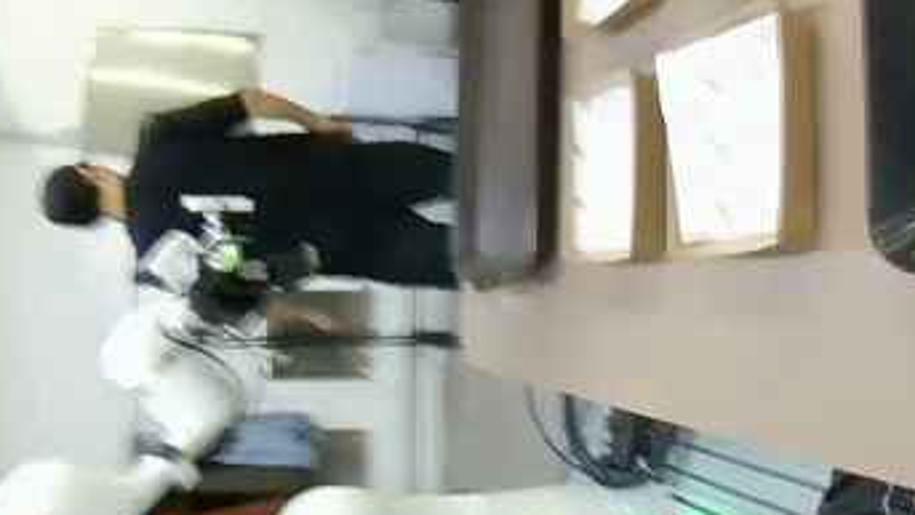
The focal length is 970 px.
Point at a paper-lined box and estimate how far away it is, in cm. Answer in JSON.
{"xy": [734, 86], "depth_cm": 59.3}
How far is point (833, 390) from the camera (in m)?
0.529
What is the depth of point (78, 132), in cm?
379.6
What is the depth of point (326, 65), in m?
4.229
